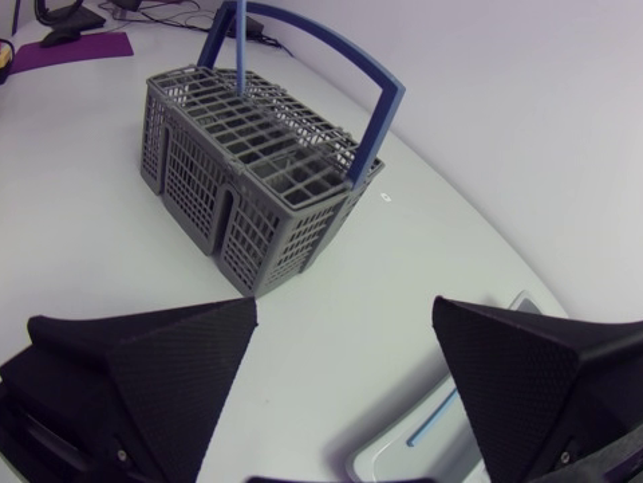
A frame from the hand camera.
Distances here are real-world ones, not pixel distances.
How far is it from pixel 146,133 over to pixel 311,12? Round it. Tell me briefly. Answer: Straight-line distance, pixel 146,133 to pixel 311,12: 87cm.
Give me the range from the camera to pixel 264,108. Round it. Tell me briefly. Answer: The distance from the camera to pixel 264,108 is 26cm.
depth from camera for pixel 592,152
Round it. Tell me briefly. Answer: Judging by eye, pixel 592,152 is 42cm from the camera.
